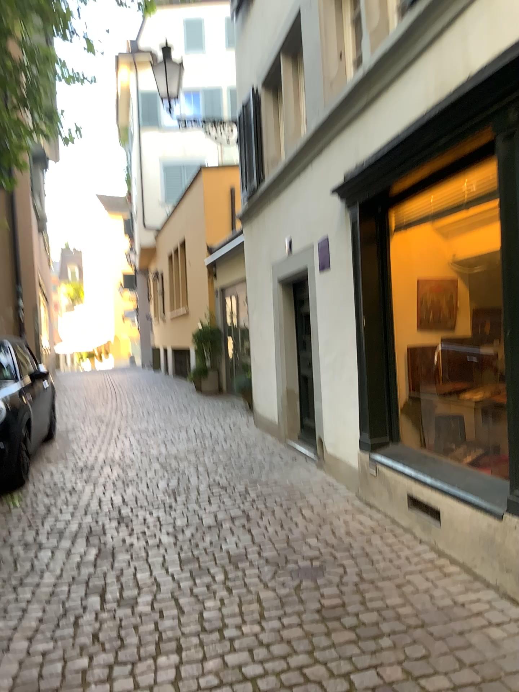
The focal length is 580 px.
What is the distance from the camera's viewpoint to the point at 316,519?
381 cm

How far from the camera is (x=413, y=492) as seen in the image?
3.52 metres

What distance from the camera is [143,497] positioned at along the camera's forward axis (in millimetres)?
4570

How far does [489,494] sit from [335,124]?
294 centimetres

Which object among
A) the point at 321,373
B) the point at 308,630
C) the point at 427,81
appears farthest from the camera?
the point at 321,373

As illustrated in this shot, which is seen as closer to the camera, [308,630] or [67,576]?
[308,630]

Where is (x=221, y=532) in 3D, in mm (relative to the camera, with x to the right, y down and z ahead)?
(-234, 1238, 3672)

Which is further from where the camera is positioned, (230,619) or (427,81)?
(427,81)

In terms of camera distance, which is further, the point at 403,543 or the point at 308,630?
the point at 403,543

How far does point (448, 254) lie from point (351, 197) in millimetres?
813

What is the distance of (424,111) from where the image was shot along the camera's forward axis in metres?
3.11

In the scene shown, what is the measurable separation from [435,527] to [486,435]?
1312 millimetres

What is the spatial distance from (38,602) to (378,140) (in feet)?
11.0

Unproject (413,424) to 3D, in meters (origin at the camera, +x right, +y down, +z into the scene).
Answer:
(1.16, 0.64, 4.29)

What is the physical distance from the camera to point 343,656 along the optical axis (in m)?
2.23

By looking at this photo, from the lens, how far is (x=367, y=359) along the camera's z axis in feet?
14.0

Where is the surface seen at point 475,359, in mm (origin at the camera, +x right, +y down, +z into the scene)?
(1633, 158, 4324)

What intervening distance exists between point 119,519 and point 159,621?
156 cm

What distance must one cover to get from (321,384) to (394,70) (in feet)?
8.19

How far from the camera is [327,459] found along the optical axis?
495 centimetres

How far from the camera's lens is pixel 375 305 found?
4.21 metres

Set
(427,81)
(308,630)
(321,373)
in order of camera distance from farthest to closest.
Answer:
1. (321,373)
2. (427,81)
3. (308,630)

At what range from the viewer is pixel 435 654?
219cm
